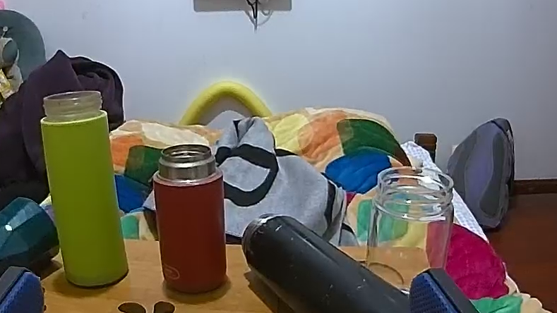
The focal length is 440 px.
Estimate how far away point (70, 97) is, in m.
0.365
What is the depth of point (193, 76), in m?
1.944
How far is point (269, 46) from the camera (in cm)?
185.1
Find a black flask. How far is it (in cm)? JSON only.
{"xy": [334, 304], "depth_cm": 27.9}
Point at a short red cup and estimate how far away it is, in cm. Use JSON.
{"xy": [190, 220], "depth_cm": 36.5}
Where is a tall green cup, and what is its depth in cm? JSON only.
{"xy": [82, 192], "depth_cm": 37.4}
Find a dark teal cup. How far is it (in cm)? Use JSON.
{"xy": [13, 237], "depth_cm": 38.5}
